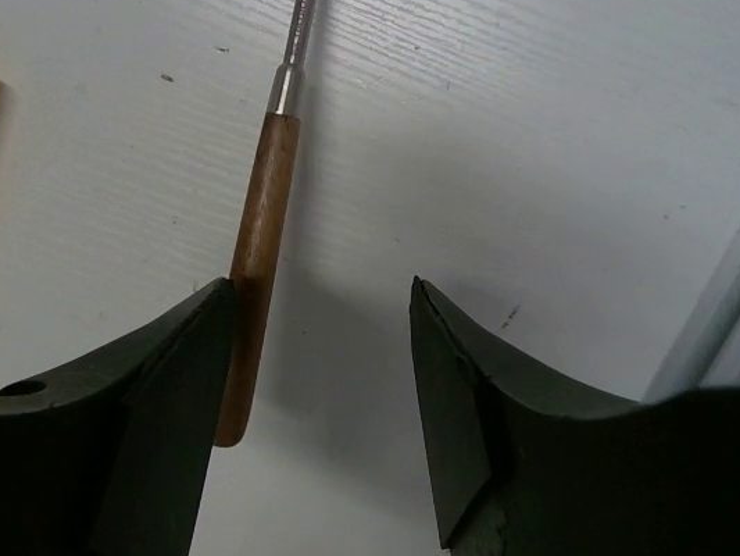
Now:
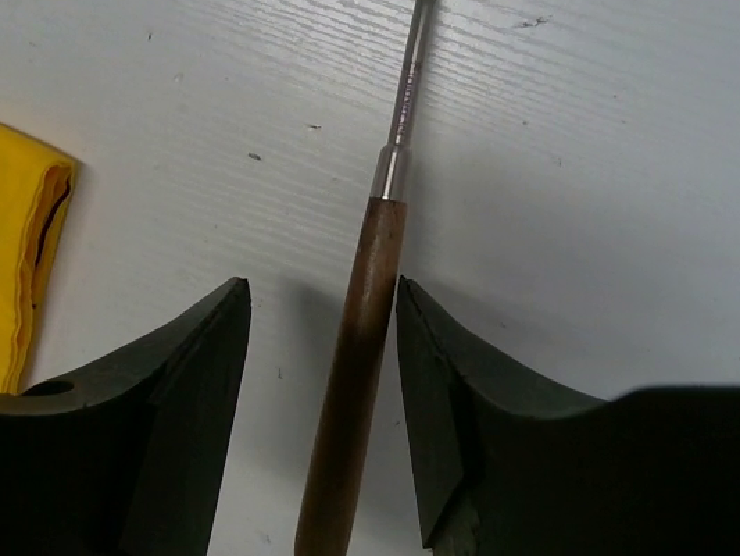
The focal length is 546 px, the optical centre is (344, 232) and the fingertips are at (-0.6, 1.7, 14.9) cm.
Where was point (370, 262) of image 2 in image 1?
[264, 171]
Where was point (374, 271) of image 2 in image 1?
[267, 179]
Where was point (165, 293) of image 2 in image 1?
[87, 211]
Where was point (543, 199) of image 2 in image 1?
[432, 120]
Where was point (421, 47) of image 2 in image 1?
out of view
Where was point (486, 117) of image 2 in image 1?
[381, 42]
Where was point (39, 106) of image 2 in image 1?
out of view
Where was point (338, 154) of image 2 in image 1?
[244, 77]
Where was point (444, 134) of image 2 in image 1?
[342, 57]
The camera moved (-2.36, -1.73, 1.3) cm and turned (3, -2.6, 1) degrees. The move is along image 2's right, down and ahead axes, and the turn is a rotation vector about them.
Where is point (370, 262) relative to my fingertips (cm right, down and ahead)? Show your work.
Match in image 1: (264, 171)
Lens distortion: small
With the camera's turn undone = (264, 171) rotated by (-3, 2.6, -1) degrees = (289, 201)
Shift in x = 289 - 370 = -81 px
Pixels from centre = 289 - 344 = -55 px
Depth = (focal length * move right - pixels from centre * move ahead) / shift = (546 * (-2.36) - (-55) * 1.3) / (-81) = (-1288.56 - (-71.5)) / (-81) = -1217.06 / (-81) = 15.0 cm
Right of the camera = (x - centre x) * depth / focal length = (370 - 344) * 15.0 / 546 = 0.7 cm
Down from the camera = (y - centre y) * depth / focal length = (262 - 232) * 15.0 / 546 = 0.8 cm
From the fingertips = (right, down, depth) - fingertips = (0.7, 0.8, 15.0) - (-0.6, 1.7, 14.9) = (1.3, -0.9, 0.1) cm
Between the fingers? maybe
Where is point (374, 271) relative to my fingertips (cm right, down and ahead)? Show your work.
Match in image 1: (267, 179)
Lens distortion: small
With the camera's turn undone = (267, 179) rotated by (-3, 2.6, -1) degrees = (292, 209)
Shift in x = 292 - 374 = -82 px
Pixels from centre = 292 - 344 = -52 px
Depth = (focal length * move right - pixels from centre * move ahead) / shift = (546 * (-2.36) - (-52) * 1.3) / (-82) = (-1288.56 - (-67.6)) / (-82) = -1220.96 / (-82) = 14.9 cm
Right of the camera = (x - centre x) * depth / focal length = (374 - 344) * 14.9 / 546 = 0.8 cm
Down from the camera = (y - centre y) * depth / focal length = (271 - 232) * 14.9 / 546 = 1.1 cm
From the fingertips = (right, down, depth) - fingertips = (0.8, 1.1, 14.9) - (-0.6, 1.7, 14.9) = (1.4, -0.6, 0.0) cm
Between the fingers? yes
